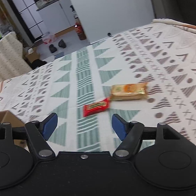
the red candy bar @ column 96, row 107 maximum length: 2.8 inches.
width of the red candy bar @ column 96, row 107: 1.1 inches.
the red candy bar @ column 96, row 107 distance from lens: 12.2 inches.
